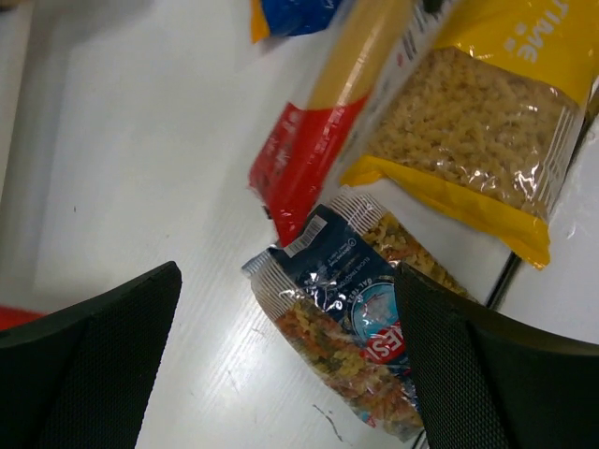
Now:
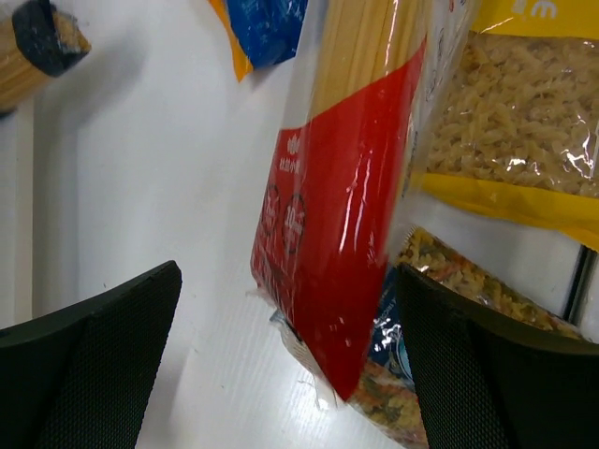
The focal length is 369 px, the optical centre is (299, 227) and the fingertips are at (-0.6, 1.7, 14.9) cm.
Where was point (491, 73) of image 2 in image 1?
[476, 95]
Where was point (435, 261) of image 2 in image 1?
[397, 242]
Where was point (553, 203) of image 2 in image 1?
[500, 213]
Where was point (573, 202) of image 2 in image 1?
[515, 215]
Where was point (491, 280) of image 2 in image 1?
[438, 266]
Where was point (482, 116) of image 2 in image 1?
[461, 129]
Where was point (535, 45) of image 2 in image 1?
[514, 81]
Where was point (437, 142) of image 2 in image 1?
[420, 142]
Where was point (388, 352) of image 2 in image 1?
[344, 310]
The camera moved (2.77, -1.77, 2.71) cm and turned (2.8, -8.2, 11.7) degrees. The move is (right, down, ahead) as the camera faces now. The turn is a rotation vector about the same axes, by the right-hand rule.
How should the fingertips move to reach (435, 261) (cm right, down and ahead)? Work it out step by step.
In image 1: (397, 242)
Lens distortion: small
With the camera's turn undone = (397, 242) rotated by (-2.8, 8.2, -11.7) degrees = (459, 234)
Shift in y = 234 - 261 = -27 px
Pixels from centre = 234 - 227 = 7 px
Depth = (focal length × move down - pixels from centre × move ahead) / shift = (369 × (-1.77) - 7 × 2.71) / (-27) = (-653.13 - 18.97) / (-27) = -672.1 / (-27) = 24.9 cm
Right of the camera = (x - centre x) × depth / focal length = (435 - 299) × 24.9 / 369 = 9.2 cm
Down from the camera = (y - centre y) × depth / focal length = (261 - 227) × 24.9 / 369 = 2.3 cm
Offset = (right, down, depth) - fingertips = (9.2, 2.3, 24.9) - (-0.6, 1.7, 14.9) = (9.8, 0.6, 10.0) cm
Would the fingertips close on that exact spot? no
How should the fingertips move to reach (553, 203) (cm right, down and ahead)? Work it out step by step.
In image 1: (500, 213)
Lens distortion: small
With the camera's turn undone = (500, 213) rotated by (-2.8, 8.2, -11.7) degrees = (567, 181)
Shift in y = 181 - 203 = -22 px
Pixels from centre = 181 - 227 = -46 px
Depth = (focal length × move down - pixels from centre × move ahead) / shift = (369 × (-1.77) - (-46) × 2.71) / (-22) = (-653.13 - (-124.66)) / (-22) = -528.47 / (-22) = 24.0 cm
Right of the camera ≈ 16.8 cm
Down from the camera ≈ -1.6 cm
Offset = (right, down, depth) - fingertips = (16.8, -1.6, 24.0) - (-0.6, 1.7, 14.9) = (17.4, -3.3, 9.1) cm
Would the fingertips close on that exact spot? no
